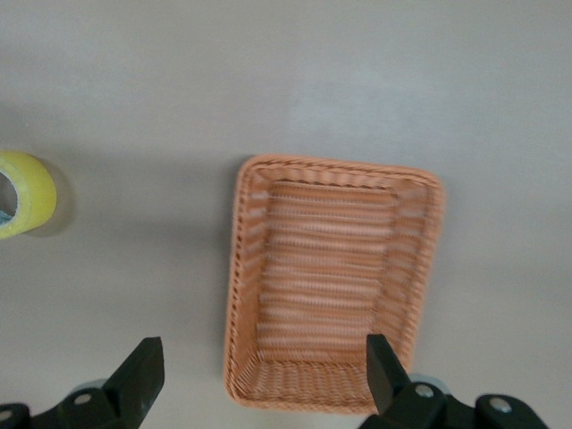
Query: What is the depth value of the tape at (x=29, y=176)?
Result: 42.2 centimetres.
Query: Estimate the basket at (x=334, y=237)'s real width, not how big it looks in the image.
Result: 24.2 centimetres.
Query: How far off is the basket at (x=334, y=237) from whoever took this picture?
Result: 47.4 centimetres.
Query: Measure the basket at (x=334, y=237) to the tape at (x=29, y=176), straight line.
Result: 39.4 centimetres.
